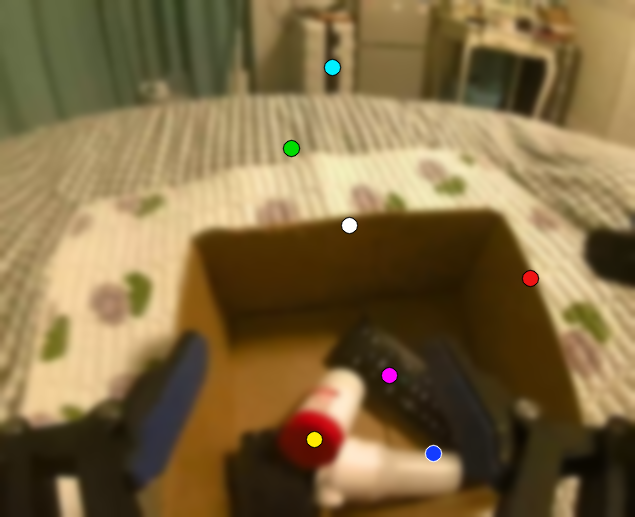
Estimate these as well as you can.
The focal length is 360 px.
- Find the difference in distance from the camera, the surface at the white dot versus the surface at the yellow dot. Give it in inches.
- 1.9 in
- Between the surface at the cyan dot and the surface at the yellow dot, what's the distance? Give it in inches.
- 72.1 in
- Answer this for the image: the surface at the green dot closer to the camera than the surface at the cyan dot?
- yes
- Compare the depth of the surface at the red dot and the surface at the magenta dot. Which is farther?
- the surface at the magenta dot
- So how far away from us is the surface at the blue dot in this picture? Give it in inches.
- 8.6 in
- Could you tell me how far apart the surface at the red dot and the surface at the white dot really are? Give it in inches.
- 5.0 in
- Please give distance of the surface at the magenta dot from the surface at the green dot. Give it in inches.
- 12.3 in
